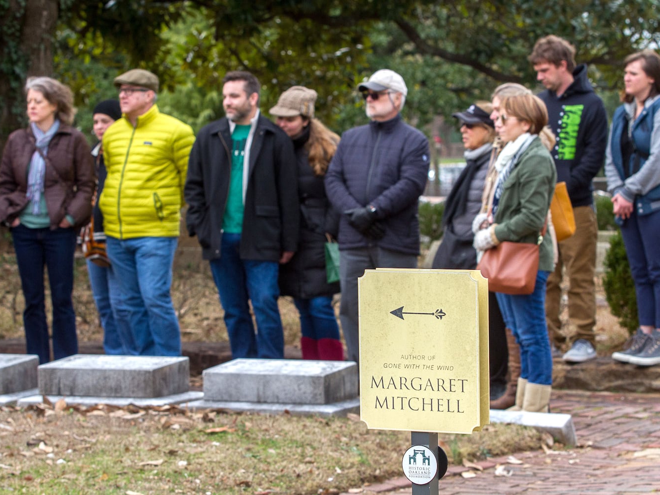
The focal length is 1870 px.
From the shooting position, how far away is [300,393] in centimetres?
1096

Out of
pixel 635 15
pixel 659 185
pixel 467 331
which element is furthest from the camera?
pixel 635 15

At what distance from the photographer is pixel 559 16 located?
79.0ft

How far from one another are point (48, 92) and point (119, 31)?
1465cm

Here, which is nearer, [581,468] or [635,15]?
[581,468]

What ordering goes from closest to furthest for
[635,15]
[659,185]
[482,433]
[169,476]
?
[169,476] → [482,433] → [659,185] → [635,15]

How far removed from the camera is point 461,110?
47344 millimetres

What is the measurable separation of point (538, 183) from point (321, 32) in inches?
751

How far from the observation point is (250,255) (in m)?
12.8

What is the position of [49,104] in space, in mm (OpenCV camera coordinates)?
(-2040, -1043, 13644)

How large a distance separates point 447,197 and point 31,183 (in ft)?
9.98

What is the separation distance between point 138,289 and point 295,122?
1.66 meters

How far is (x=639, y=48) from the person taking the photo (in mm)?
26624

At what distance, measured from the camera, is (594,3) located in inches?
955

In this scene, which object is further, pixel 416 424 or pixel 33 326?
pixel 33 326

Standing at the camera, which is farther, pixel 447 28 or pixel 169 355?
pixel 447 28

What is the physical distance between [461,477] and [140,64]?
68.7 ft

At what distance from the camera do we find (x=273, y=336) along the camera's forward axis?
13269 millimetres

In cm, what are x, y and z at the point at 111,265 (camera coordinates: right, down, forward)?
(-164, 14, 1412)

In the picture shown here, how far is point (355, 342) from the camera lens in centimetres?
1295

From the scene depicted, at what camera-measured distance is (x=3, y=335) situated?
1759 cm

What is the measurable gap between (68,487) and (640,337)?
6.08m

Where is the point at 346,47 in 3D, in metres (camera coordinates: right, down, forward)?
(0.27, -3.20, 29.87)
